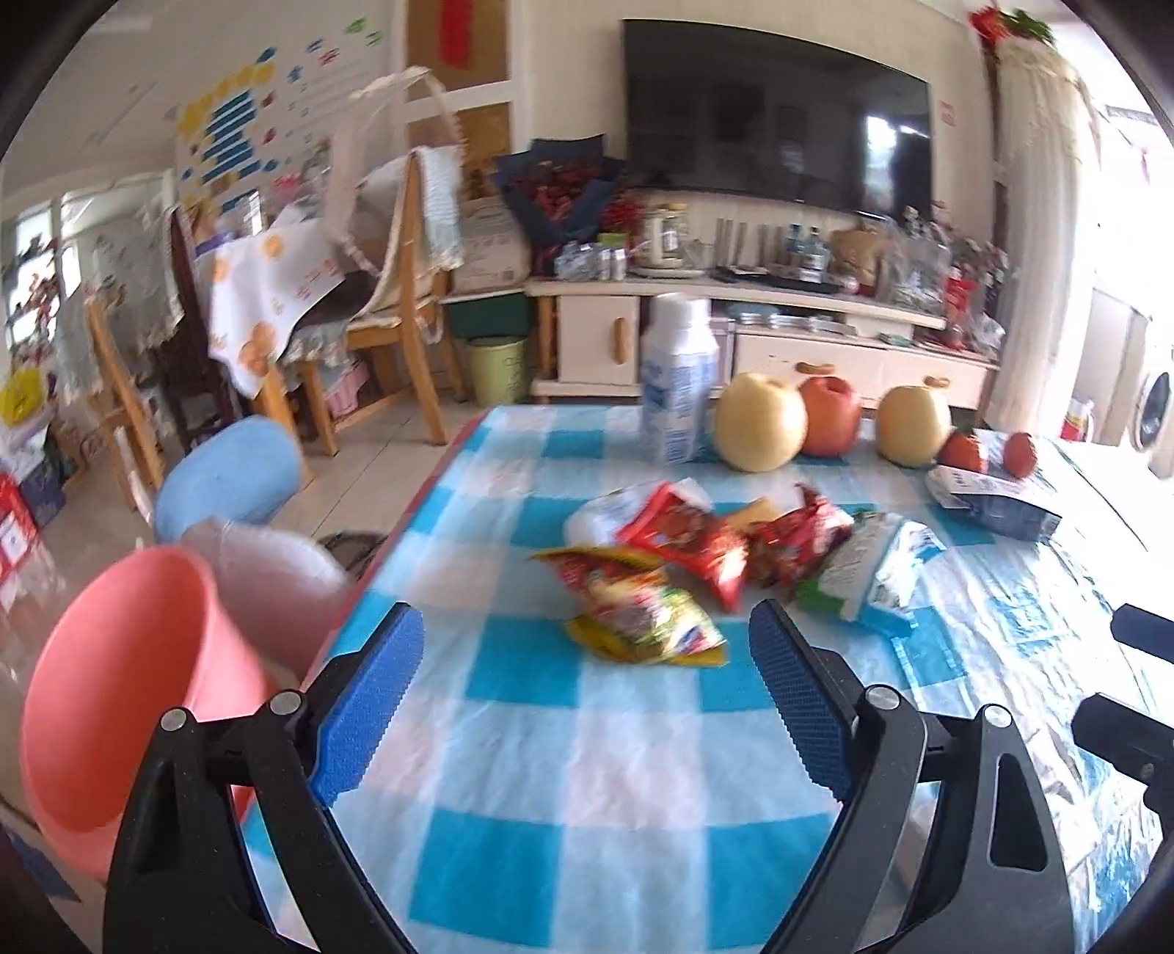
To tow the apple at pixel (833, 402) closer to the centre of the photo, which side of it should the rope be tied to, left or right? left
To centre the apple by trimming the frame, which side should I trim, right or left? left
If detections are sorted by top-left-origin y in descending order, which comes first, the white bottle at pixel (679, 346) or the red wrapper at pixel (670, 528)? the red wrapper
